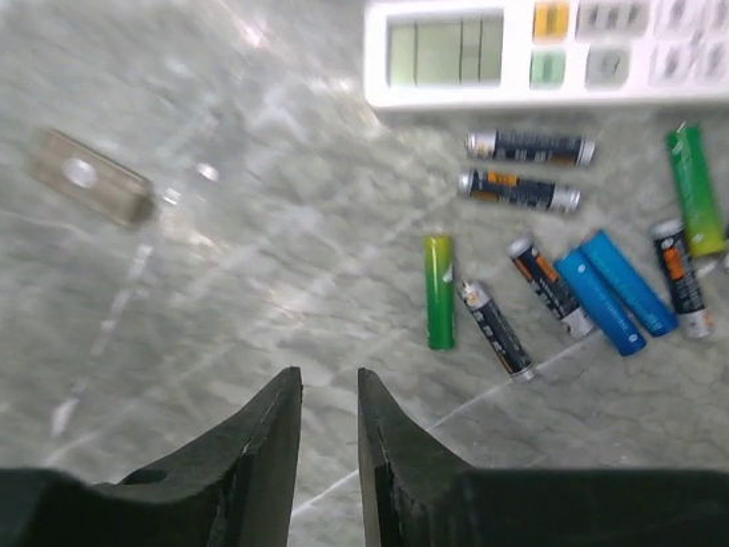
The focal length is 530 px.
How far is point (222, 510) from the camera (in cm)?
7.1
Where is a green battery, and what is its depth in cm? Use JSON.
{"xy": [703, 222], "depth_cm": 17.4}
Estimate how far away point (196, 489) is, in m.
0.068
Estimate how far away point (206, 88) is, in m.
0.210
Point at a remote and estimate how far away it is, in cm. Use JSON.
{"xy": [437, 53], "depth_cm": 17.3}
